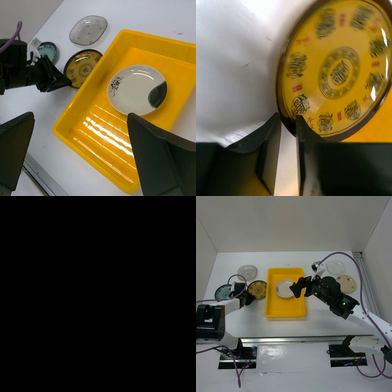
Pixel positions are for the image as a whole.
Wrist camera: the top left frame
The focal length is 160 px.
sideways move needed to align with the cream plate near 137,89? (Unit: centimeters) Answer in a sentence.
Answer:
To be in line with the cream plate near 137,89, the fingertips should slide 14.5 centimeters to the right.
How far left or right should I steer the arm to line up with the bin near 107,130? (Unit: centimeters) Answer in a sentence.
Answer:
For the fingers to line up with the bin near 107,130, the hand should shift 6.2 centimeters to the right.
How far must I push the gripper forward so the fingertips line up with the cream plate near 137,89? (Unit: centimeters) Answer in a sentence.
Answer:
In the gripper's forward direction, the gap from the tips to the cream plate near 137,89 measures 21.9 centimeters.
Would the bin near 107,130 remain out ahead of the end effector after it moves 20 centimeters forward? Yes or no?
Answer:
No
